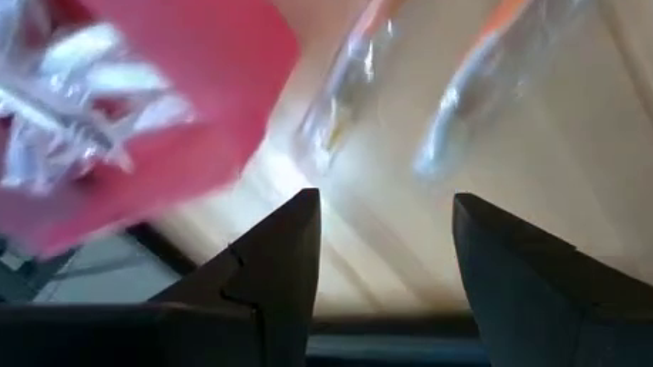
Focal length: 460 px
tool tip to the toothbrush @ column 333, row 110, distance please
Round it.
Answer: 11 cm.
